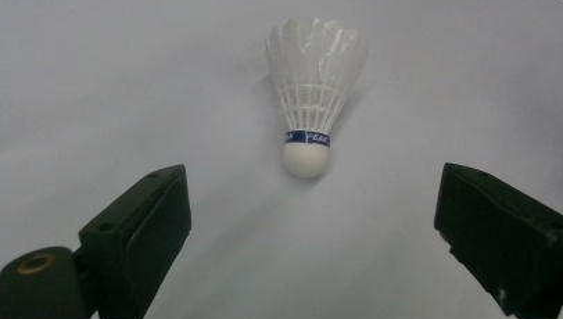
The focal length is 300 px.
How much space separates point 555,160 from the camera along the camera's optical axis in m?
0.228

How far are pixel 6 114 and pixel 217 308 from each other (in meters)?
0.151

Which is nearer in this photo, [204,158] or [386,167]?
[204,158]

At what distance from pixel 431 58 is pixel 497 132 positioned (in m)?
0.077

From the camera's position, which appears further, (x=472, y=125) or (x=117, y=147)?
(x=472, y=125)

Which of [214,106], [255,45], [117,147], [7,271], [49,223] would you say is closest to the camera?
[7,271]

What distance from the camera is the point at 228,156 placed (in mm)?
175

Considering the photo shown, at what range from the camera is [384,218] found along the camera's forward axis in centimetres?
17.8

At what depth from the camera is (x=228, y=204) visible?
16.3 centimetres

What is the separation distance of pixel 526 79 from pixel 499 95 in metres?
0.041

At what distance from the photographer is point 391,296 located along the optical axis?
0.160 m

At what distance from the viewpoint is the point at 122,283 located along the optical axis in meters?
0.066

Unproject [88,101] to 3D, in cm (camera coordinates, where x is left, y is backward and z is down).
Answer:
(11.1, -17.1, -3.3)

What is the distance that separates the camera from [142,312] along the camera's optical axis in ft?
0.234

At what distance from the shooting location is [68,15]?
0.193 m

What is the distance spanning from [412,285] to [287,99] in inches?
4.86

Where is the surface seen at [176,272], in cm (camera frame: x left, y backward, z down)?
(5.0, -14.4, 5.4)

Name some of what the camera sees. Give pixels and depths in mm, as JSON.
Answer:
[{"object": "shuttlecock", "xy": [311, 99], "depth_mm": 161}]
